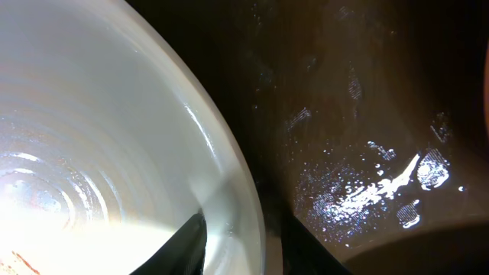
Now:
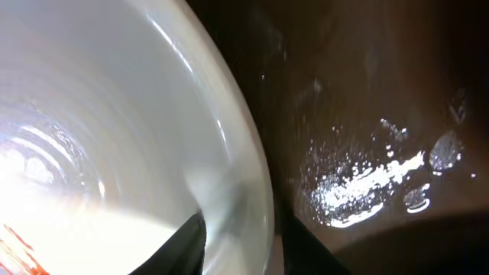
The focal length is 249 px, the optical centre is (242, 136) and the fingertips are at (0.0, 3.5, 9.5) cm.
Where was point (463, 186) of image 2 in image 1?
[451, 200]
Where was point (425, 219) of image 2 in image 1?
[419, 233]
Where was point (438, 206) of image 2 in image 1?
[430, 221]
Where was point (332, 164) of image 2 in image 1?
[326, 184]
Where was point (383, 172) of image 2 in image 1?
[375, 189]
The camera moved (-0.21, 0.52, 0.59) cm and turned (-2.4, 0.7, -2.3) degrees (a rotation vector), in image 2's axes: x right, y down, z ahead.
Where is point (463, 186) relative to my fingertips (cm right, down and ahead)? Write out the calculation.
Match in image 1: (451, 200)
Lens distortion: small
With the camera's turn undone = (451, 200) rotated by (2.4, -0.7, 2.3) degrees = (441, 196)
Shift in x = 441 − 463 = -22 px
Pixels from centre = 441 − 242 = 199 px
Depth = (focal length × move right − pixels from centre × move ahead) / shift = (249 × (-0.21) − 199 × 0.59) / (-22) = (-52.29 − 117.41) / (-22) = -169.7 / (-22) = 7.7 cm
Right of the camera = (x − centre x) × depth / focal length = (463 − 242) × 7.7 / 249 = 6.8 cm
Down from the camera = (y − centre y) × depth / focal length = (186 − 136) × 7.7 / 249 = 1.5 cm
From the fingertips = (right, down, depth) − fingertips = (6.8, 1.5, 7.7) − (0.0, 3.5, 9.5) = (6.8, -2.0, -1.8) cm
Would closing now pinch that exact spot? no
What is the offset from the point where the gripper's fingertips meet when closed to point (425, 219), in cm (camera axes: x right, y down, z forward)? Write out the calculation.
Match in image 1: (419, 233)
Lens distortion: small
With the camera's turn undone = (419, 233) rotated by (2.4, -0.7, 2.3) degrees = (408, 227)
Shift in x = 408 − 425 = -17 px
Pixels from centre = 408 − 242 = 166 px
Depth = (focal length × move right − pixels from centre × move ahead) / shift = (249 × (-0.21) − 166 × 0.59) / (-17) = (-52.29 − 97.94) / (-17) = -150.23 / (-17) = 8.8 cm
Right of the camera = (x − centre x) × depth / focal length = (425 − 242) × 8.8 / 249 = 6.5 cm
Down from the camera = (y − centre y) × depth / focal length = (219 − 136) × 8.8 / 249 = 2.9 cm
From the fingertips = (right, down, depth) − fingertips = (6.5, 2.9, 8.8) − (0.0, 3.5, 9.5) = (6.5, -0.6, -0.7) cm
Would closing now pinch that exact spot? no
